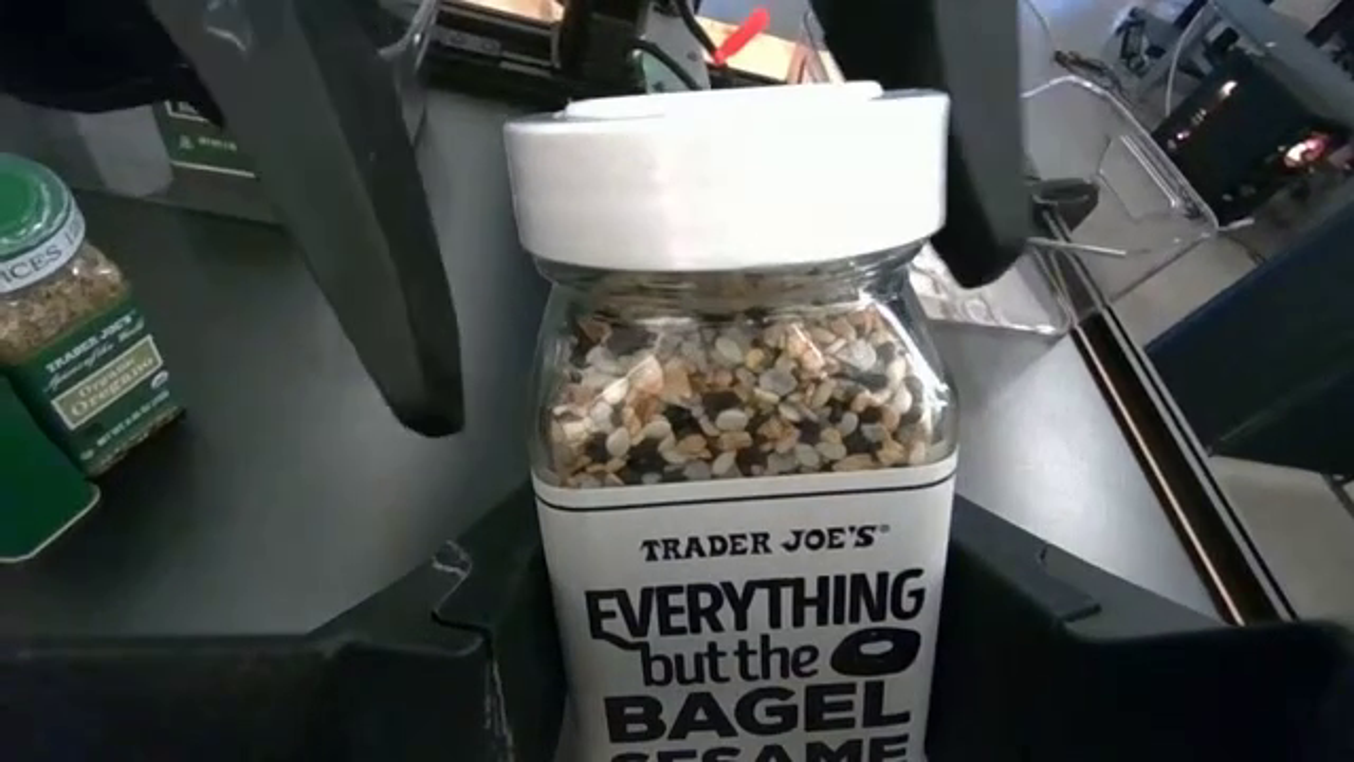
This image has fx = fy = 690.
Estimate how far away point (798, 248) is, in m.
0.061
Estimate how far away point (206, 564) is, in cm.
24.3
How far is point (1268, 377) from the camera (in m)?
1.454
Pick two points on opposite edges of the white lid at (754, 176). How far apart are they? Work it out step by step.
True size: about 4.2 cm
Edge pixels: (514, 192), (944, 165)
Size in pixels = sqrt((944 - 514)^2 + (192 - 165)^2) = 431 px
